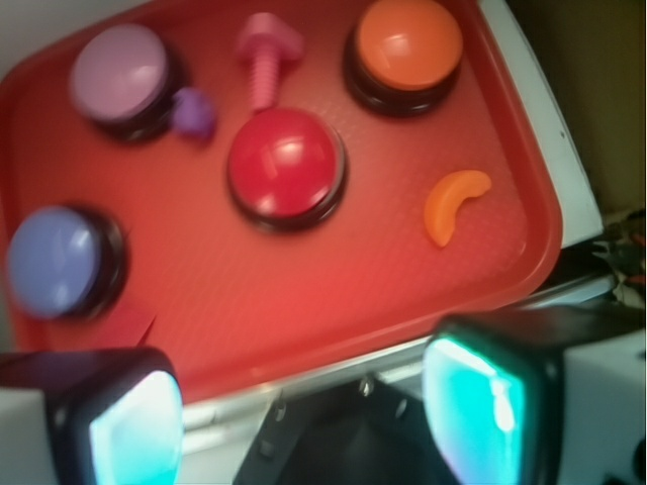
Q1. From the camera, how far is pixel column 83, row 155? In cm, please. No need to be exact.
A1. Pixel column 83, row 155 is at a depth of 27 centimeters.

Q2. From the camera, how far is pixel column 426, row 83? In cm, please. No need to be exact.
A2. Pixel column 426, row 83 is at a depth of 23 centimeters.

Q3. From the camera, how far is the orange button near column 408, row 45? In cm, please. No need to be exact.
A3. The orange button near column 408, row 45 is at a depth of 23 centimeters.

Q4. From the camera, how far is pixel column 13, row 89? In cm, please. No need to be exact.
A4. Pixel column 13, row 89 is at a depth of 27 centimeters.

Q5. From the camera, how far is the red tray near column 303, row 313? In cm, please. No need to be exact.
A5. The red tray near column 303, row 313 is at a depth of 25 centimeters.

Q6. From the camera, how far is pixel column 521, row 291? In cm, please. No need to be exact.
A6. Pixel column 521, row 291 is at a depth of 23 centimeters.

